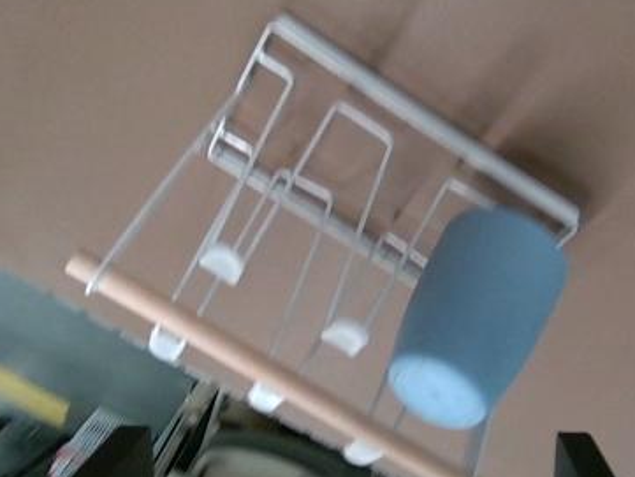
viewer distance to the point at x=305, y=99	438 mm
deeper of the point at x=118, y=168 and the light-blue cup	the point at x=118, y=168
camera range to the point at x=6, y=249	725 mm
